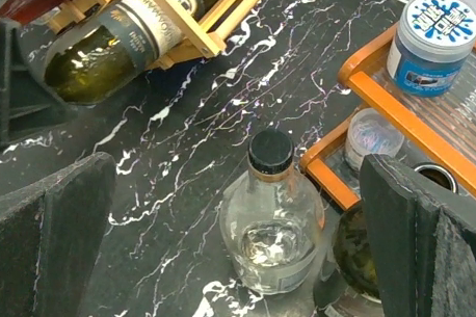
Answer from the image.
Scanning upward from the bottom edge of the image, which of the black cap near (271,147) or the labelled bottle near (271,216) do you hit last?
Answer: The black cap.
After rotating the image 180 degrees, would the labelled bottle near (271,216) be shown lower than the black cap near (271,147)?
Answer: No.
